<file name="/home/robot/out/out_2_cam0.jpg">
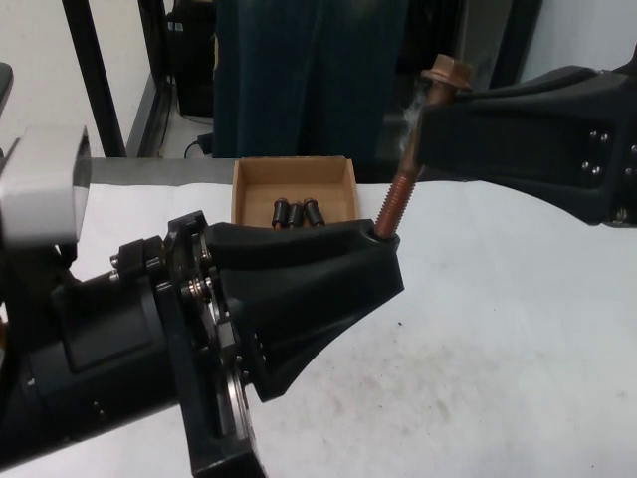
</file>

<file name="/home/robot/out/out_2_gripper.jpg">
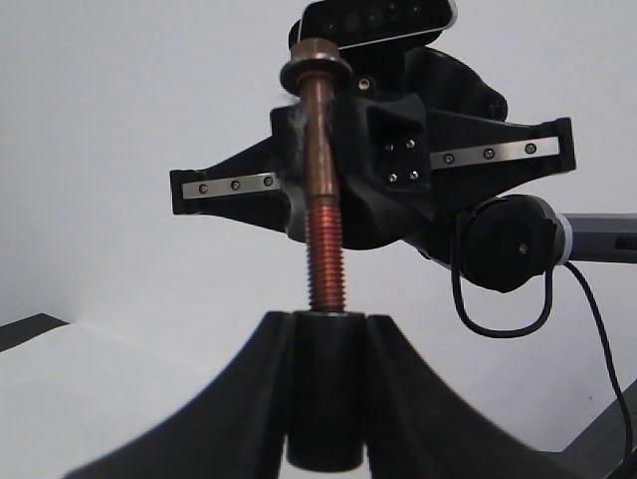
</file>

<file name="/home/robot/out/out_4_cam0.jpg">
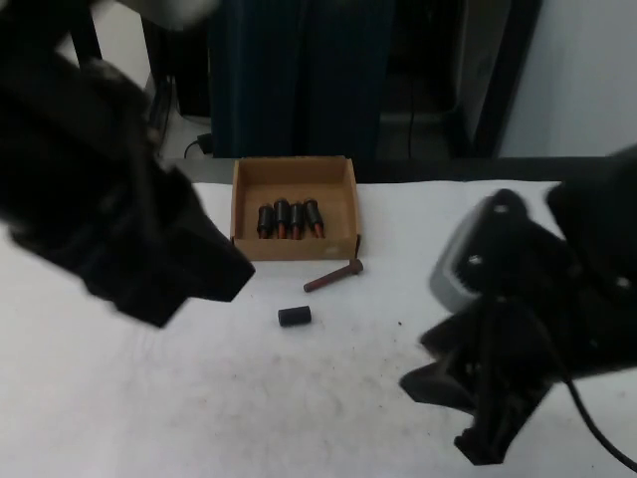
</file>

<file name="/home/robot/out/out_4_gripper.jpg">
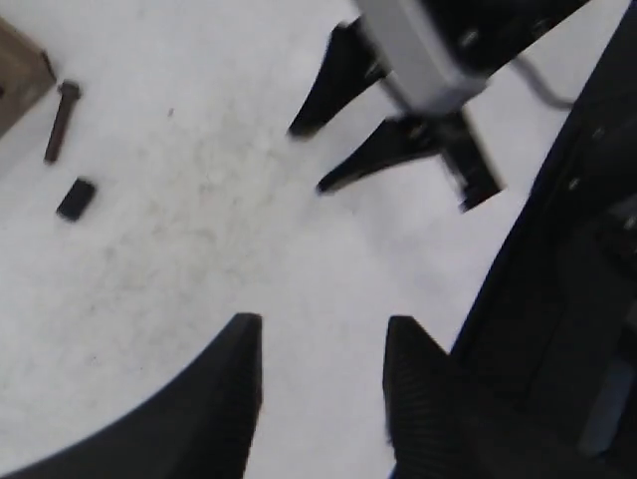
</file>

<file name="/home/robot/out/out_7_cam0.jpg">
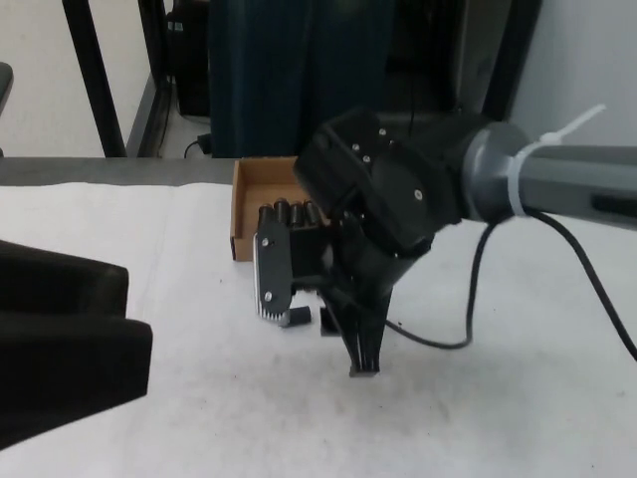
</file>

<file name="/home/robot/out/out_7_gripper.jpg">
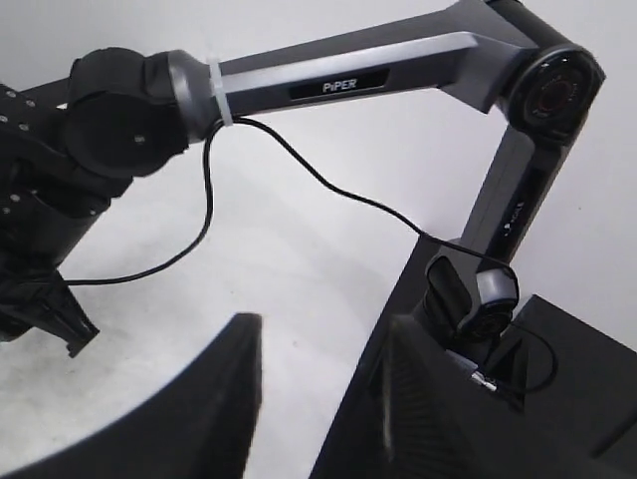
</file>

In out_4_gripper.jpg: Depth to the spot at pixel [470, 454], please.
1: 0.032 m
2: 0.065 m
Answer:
2
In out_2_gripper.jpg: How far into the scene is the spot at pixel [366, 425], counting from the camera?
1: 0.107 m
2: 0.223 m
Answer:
1
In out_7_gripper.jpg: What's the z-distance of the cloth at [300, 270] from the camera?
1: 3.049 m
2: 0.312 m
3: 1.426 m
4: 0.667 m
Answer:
4
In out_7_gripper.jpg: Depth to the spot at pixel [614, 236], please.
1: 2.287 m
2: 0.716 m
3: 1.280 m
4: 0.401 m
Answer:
2
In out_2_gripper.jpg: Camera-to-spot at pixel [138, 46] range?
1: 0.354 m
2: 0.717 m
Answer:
2
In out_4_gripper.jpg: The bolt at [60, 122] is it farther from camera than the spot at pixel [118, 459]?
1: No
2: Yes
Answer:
2
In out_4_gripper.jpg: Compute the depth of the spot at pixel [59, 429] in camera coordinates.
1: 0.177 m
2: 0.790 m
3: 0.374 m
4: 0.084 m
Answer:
3
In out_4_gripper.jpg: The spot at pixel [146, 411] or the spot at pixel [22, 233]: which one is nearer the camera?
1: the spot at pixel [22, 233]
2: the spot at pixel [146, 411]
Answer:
2
